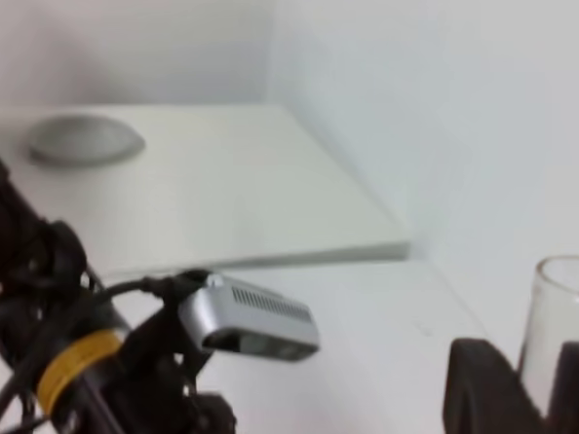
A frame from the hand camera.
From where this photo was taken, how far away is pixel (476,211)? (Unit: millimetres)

Depth: 783 mm.

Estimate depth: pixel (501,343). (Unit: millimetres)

Approximately 744 mm.

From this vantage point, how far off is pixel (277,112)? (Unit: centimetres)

Roughly 135.1 cm from the viewpoint.

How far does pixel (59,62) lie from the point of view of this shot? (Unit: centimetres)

Around 129.1 cm.

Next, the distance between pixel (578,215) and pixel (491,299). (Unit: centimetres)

About 17.9 cm, straight-line.

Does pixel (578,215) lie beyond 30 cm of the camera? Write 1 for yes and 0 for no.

1

